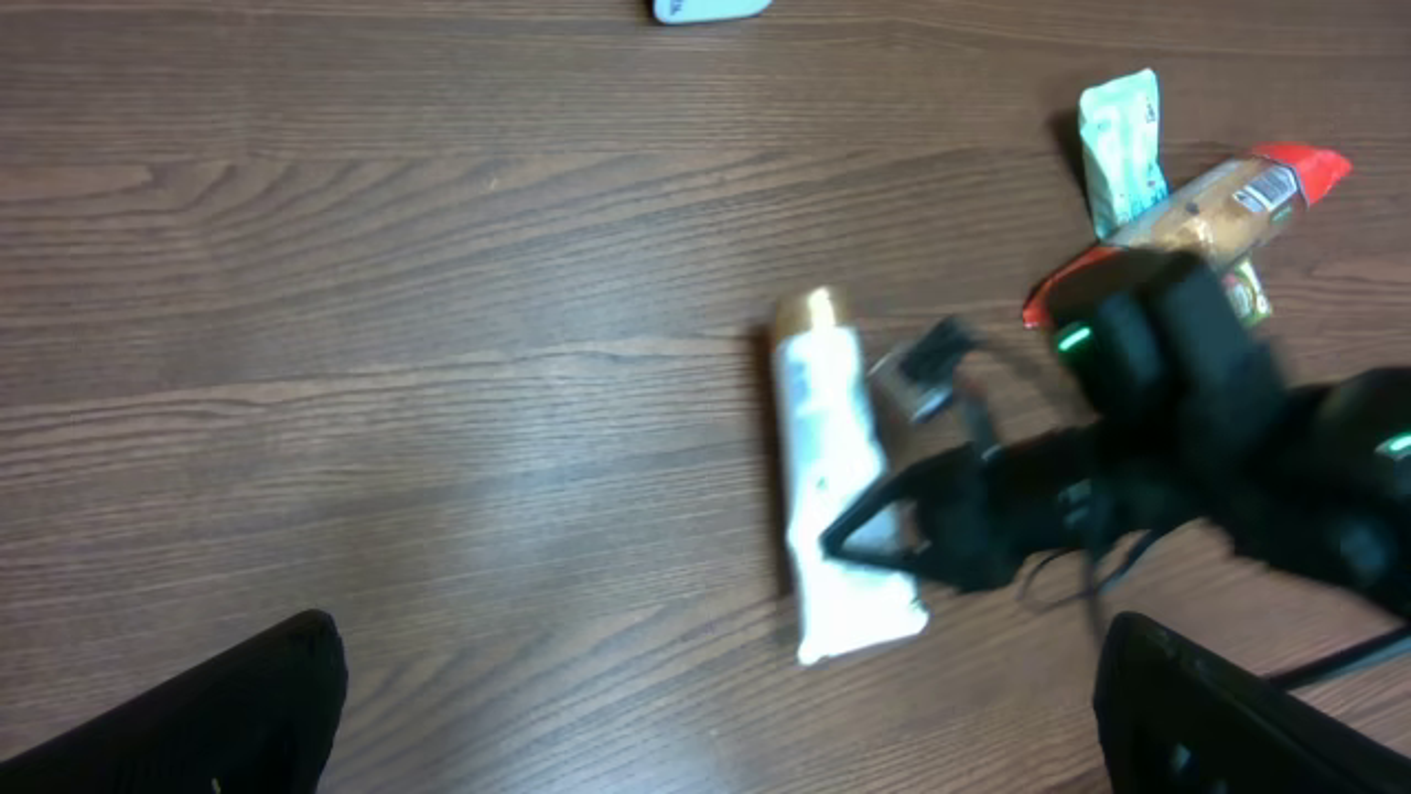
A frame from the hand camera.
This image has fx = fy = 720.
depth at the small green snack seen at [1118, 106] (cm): 55.1
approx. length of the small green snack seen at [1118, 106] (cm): 11.0
